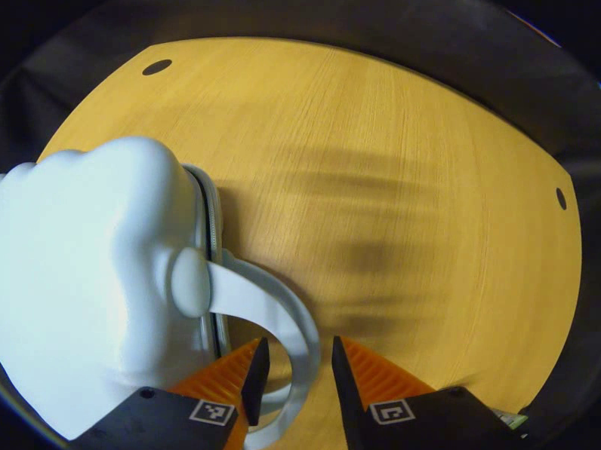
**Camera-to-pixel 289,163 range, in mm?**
229

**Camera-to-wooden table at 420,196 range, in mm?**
231

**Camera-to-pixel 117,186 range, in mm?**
84

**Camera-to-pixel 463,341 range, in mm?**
190

